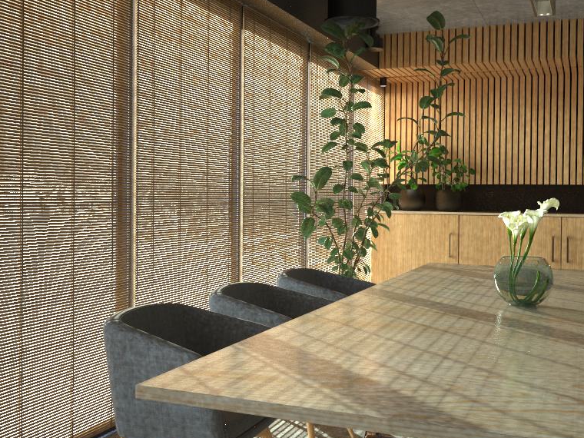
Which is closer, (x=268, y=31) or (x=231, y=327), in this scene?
(x=231, y=327)

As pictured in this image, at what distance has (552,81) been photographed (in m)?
8.71

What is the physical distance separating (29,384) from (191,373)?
1.90 meters

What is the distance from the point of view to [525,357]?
7.60ft

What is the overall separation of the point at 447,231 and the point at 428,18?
10.2 feet

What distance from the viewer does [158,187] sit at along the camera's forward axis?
4.65 meters

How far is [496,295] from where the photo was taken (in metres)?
3.76

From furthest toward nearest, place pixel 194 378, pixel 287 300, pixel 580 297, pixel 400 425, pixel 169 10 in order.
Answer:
pixel 169 10
pixel 287 300
pixel 580 297
pixel 194 378
pixel 400 425

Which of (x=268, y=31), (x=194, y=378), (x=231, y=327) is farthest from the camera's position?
(x=268, y=31)

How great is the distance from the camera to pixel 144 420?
2910 mm

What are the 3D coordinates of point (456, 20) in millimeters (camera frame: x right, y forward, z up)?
(1882, 7711, 2280)

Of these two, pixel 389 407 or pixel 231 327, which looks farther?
pixel 231 327

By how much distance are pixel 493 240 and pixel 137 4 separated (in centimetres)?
567

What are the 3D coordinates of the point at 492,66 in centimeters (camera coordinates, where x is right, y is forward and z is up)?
(245, 823, 187)

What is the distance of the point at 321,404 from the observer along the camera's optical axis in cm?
180

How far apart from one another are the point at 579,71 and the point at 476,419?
7.79 meters

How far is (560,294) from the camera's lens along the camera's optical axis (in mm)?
3801

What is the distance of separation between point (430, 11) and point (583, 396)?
20.3 feet

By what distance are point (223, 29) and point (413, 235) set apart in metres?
4.45

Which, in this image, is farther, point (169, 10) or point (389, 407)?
point (169, 10)

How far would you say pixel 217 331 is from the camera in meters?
3.40

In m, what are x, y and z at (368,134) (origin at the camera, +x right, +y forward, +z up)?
(1.01, 8.98, 1.13)

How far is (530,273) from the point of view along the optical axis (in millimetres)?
3283
